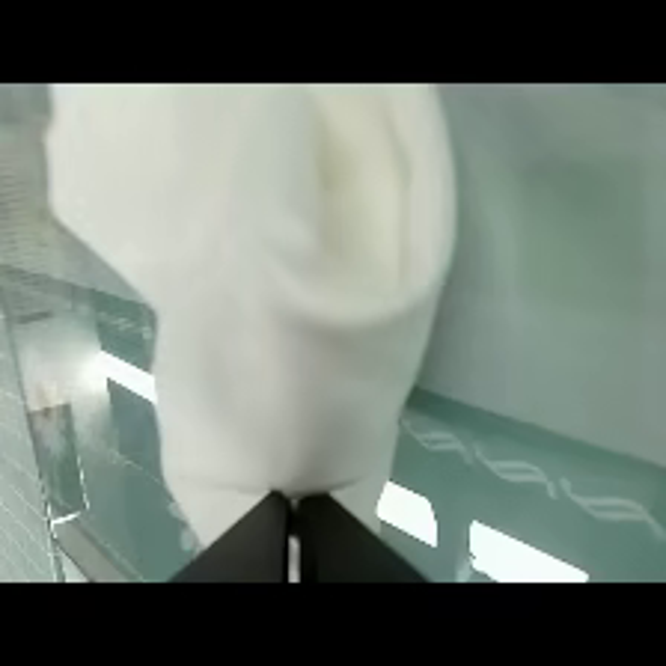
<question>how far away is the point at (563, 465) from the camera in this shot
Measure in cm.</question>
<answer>23.2 centimeters from the camera.</answer>
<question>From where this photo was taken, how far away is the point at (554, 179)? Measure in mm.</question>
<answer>It's 208 millimeters away.</answer>
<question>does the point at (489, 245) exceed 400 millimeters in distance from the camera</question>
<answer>No.</answer>
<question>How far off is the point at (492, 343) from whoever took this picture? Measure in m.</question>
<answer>Roughly 0.243 meters from the viewpoint.</answer>
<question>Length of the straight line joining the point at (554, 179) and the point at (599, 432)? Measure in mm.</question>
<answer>Looks like 81 millimeters.</answer>
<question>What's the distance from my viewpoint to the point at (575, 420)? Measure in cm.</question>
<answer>About 22.3 centimeters.</answer>
